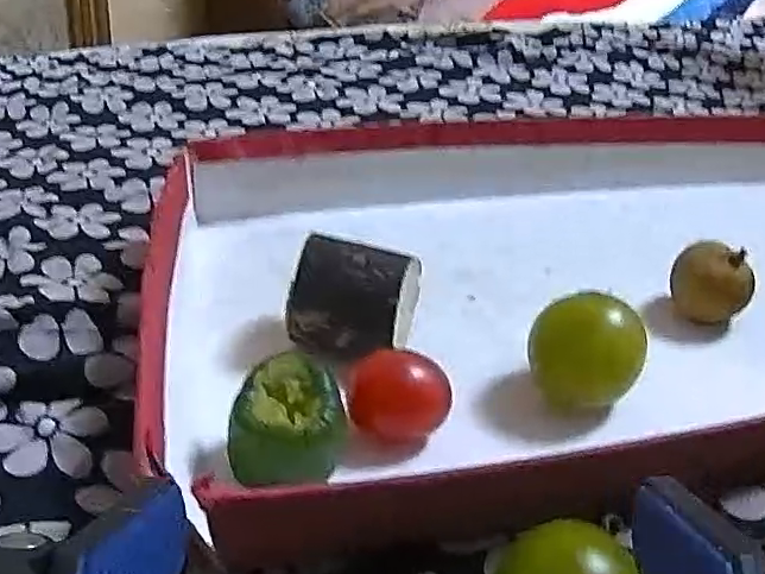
Prompt: In a mirror-image copy of this picture, where would the green tomato @ (587,342) be relative to the red tomato @ (396,391): right or left?
Response: left

Prompt: Is it true or false that the green tomato @ (587,342) lies on the side of the red tomato @ (396,391) opposite the right?
Response: false

